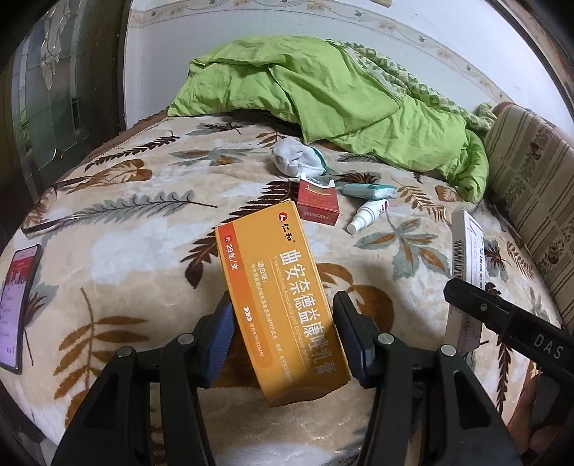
depth from camera for the red cigarette pack
(in m) Round it. Digits only.
0.28

Along the viewing direction, how far away is pixel x=135, y=93 in m? Round it. Digits only.
0.68

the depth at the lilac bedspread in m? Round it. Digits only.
Not visible.

Which would the camera see as farther away: the crumpled white sock or pixel x=277, y=290?
crumpled white sock

